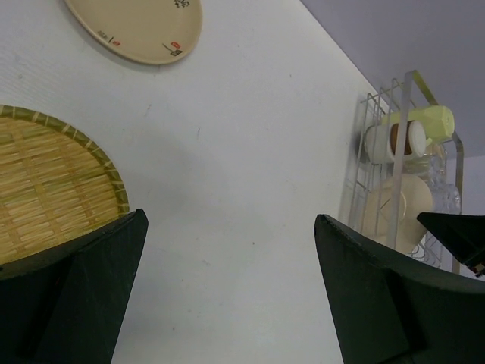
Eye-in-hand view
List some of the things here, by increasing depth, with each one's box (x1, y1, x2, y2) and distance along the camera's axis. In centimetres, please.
round woven bamboo tray: [0, 105, 129, 265]; 24.8 cm
beige plate: [64, 0, 202, 64]; 32.2 cm
white wire dish rack: [346, 71, 464, 274]; 51.5 cm
white and brown mug: [365, 121, 430, 164]; 52.7 cm
clear glass cup: [403, 155, 446, 187]; 54.6 cm

